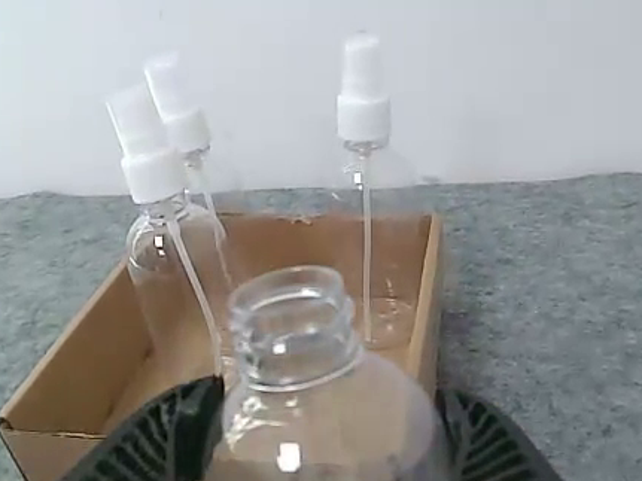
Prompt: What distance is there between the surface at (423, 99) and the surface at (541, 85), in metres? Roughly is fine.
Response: 0.07 metres

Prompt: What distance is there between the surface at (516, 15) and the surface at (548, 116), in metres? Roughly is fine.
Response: 0.07 metres

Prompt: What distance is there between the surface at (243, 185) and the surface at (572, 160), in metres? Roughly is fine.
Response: 0.22 metres

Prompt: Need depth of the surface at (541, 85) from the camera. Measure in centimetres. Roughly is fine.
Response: 41 centimetres

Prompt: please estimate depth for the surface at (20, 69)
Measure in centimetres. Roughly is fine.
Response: 46 centimetres

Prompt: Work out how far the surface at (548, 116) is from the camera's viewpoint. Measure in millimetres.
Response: 418 millimetres

